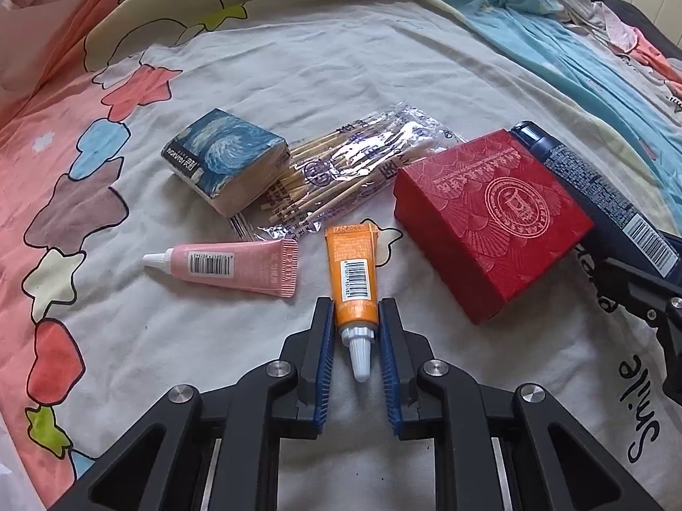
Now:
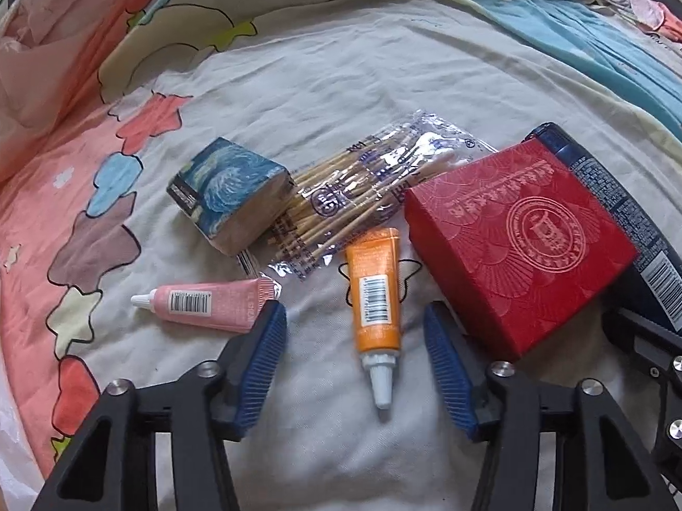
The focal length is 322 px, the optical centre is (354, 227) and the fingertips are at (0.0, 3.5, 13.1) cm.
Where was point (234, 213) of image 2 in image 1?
[237, 175]
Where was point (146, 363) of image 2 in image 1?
[135, 321]
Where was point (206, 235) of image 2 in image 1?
[207, 195]
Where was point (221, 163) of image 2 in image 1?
[221, 131]
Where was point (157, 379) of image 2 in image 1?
[146, 338]
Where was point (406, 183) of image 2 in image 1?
[392, 163]
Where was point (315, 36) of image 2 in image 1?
[304, 26]
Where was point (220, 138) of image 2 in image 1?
[216, 109]
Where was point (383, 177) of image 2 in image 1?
[371, 156]
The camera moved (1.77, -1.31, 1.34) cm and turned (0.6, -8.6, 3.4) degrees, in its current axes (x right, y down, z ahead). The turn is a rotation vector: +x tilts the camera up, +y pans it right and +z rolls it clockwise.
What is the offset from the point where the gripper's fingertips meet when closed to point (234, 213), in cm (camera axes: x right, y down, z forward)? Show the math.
In image 1: (237, 175)
Lens distortion: small
Without the rotation = (237, 175) rotated by (-0.6, 8.6, -3.4) degrees = (287, 186)
Parallax in x = 287 − 234 = 53 px
Pixels from centre = 287 − 354 = -67 px
Depth = (focal length × move right − pixels from centre × move ahead) / parallax = (322 × 1.77 − (-67) × 1.34) / 53 = (569.94 − (-89.78)) / 53 = 659.72 / 53 = 12.4 cm
Right of the camera ≈ -4.9 cm
Down from the camera ≈ -0.6 cm
From the fingertips = (right, down, depth) − fingertips = (-4.9, -0.6, 12.4) − (0.0, 3.5, 13.1) = (-4.9, -4.1, -0.7) cm
Between the fingers? no
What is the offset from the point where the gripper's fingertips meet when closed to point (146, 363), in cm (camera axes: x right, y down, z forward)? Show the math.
In image 1: (135, 321)
Lens distortion: too large to triangulate
Depth ≈ 11.7 cm
Right of the camera ≈ -9.7 cm
Down from the camera ≈ 6.3 cm
From the fingertips = (right, down, depth) − fingertips = (-9.7, 6.3, 11.7) − (0.0, 3.5, 13.1) = (-9.7, 2.8, -1.4) cm
Between the fingers? no
